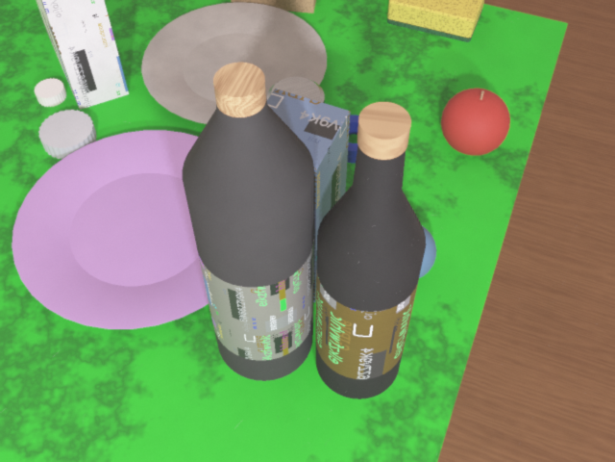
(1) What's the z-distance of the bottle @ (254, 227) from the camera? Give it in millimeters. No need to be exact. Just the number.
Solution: 469
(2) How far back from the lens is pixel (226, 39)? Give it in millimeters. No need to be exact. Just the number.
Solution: 921
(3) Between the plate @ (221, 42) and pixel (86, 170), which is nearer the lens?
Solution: pixel (86, 170)
